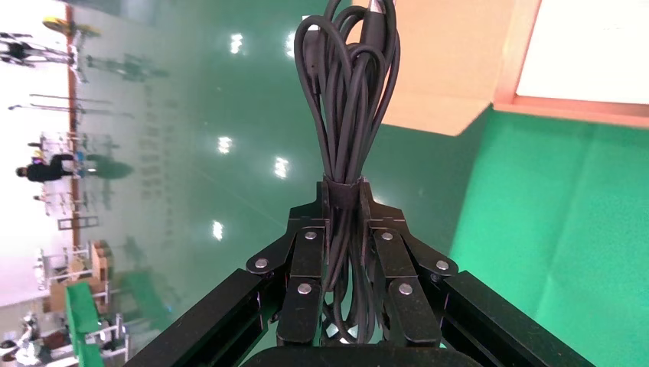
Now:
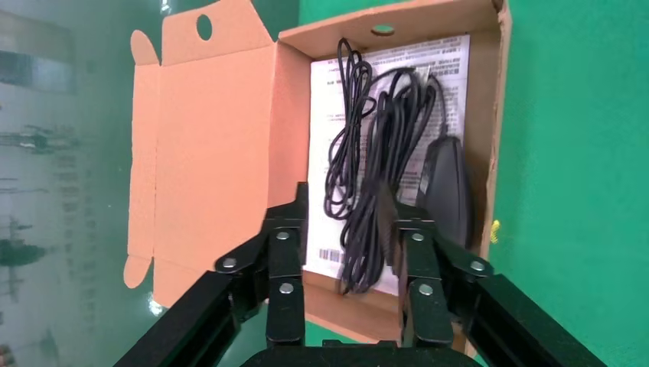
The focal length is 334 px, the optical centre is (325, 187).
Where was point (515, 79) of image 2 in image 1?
out of view
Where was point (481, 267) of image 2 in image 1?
on the gripper
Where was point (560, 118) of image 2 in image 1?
out of view
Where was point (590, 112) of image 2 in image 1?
out of view
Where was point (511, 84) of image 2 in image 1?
out of view
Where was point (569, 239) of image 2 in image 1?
out of view
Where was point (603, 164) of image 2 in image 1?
out of view
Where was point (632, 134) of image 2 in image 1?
out of view
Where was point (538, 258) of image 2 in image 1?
out of view
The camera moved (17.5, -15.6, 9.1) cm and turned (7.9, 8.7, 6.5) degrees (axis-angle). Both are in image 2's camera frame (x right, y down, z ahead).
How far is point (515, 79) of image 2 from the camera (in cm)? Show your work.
Same point in image 1: out of view, so can't triangulate
Depth by eye ≈ 21.5 cm
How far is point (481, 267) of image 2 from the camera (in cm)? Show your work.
Same point in image 1: it moves with the camera, so can't triangulate
Depth by eye ≈ 10.7 cm
